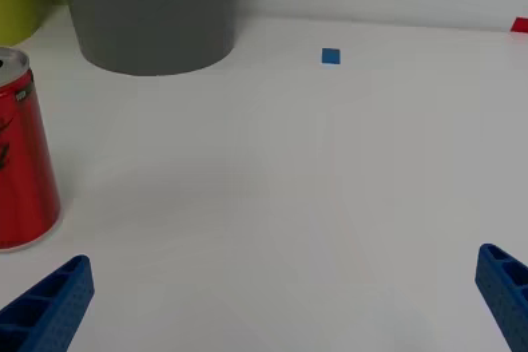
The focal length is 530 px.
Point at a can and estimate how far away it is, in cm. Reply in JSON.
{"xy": [3, 150], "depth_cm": 25.9}
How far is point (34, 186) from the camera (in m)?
0.283
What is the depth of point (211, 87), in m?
0.478
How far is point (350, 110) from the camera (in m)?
0.454
